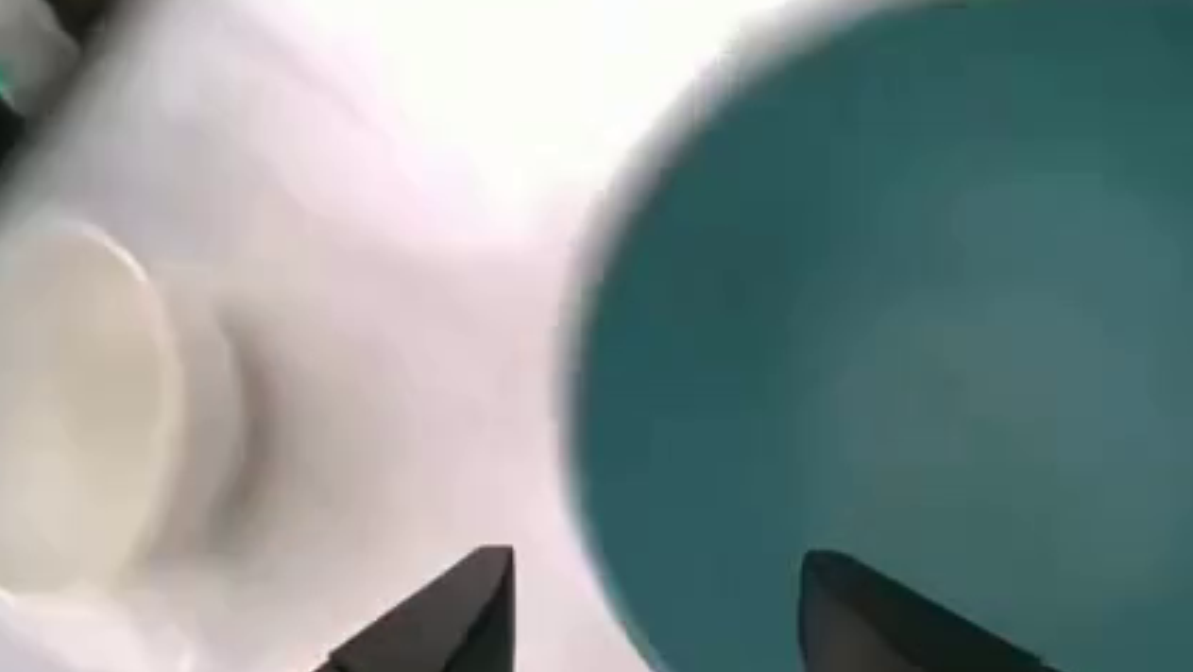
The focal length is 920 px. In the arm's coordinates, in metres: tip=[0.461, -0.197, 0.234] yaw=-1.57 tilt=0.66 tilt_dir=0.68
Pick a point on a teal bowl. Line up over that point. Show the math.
Teal bowl: pixel (1027, 330)
Where the gripper would land: (894, 569)
Error right in the picture ≈ 0.044 m
Error up in the picture ≈ 0.056 m
Picture right, in the arm's axes = (cos(yaw), sin(yaw)) = (cos(-1.57), sin(-1.57)) = (0.001, -1.000)
Picture up, in the arm's axes = (-sin(yaw), cos(yaw)) = (1.000, 0.001)
Move = error right × picture right + error up × picture up = 0.044 × (0.001, -1.000) + 0.056 × (1.000, 0.001) = (0.056, -0.044) m
Goal = tip + move = (0.461, -0.197) + (0.056, -0.044) = (0.517, -0.241) m
Distance to move = √(0.056² + (-0.044)²) = 0.071 m
Lined up already (within 0.02 m)? 0.071 ≥ 0.02, so no
